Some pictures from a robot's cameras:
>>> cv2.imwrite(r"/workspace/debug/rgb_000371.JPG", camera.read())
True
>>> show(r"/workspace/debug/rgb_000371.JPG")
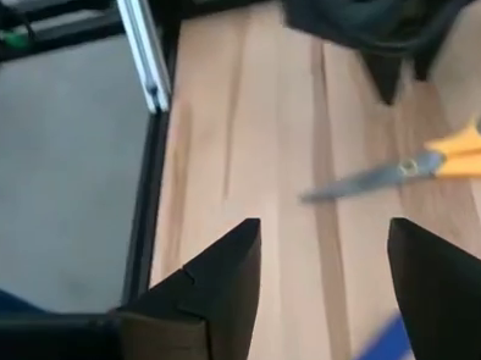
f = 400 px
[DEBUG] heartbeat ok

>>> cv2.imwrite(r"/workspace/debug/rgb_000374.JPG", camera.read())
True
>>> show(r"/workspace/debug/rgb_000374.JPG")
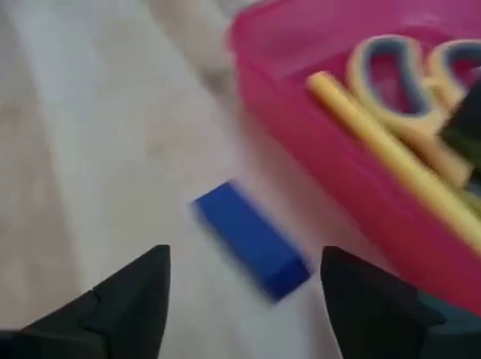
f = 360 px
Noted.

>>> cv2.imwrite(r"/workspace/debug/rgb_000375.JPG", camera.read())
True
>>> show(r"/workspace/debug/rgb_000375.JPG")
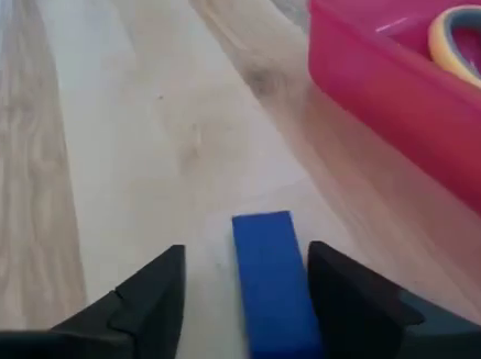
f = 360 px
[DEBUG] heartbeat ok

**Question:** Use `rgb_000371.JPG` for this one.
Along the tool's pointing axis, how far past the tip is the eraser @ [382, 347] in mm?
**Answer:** 86

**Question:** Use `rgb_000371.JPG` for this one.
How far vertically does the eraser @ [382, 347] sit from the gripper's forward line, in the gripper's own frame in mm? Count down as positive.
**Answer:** 125

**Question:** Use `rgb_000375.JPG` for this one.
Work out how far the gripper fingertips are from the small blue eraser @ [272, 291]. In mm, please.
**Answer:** 18

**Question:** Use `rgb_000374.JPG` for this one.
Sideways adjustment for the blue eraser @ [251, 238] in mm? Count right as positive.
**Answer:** 6

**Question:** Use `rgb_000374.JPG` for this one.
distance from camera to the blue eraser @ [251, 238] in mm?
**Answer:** 139

